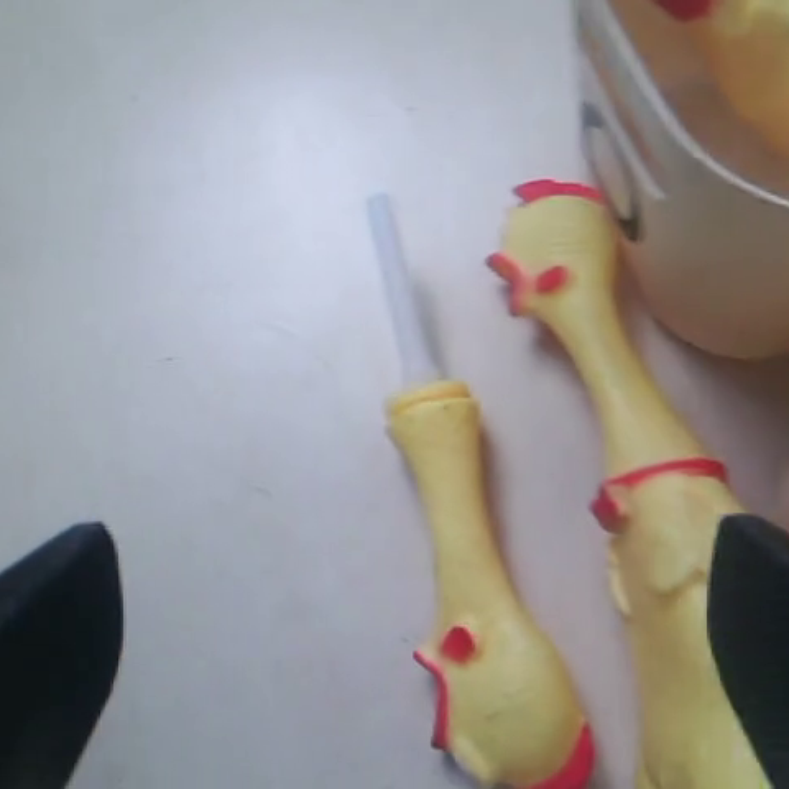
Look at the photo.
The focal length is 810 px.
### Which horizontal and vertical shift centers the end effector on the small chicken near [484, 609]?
Right by 2.6 cm, down by 11.8 cm.

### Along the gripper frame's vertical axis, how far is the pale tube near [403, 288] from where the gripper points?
Down by 3.0 cm.

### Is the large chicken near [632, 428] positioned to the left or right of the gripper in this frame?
Right.

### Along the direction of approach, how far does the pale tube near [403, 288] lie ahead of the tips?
Approximately 27.5 cm.

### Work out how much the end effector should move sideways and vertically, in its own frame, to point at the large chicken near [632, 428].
Right by 8.0 cm, down by 5.3 cm.

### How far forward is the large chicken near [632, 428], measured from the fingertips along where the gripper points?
Approximately 16.8 cm.

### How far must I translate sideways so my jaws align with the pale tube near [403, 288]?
Left by 0.4 cm.

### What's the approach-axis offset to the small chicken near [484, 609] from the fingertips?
Approximately 14.9 cm.

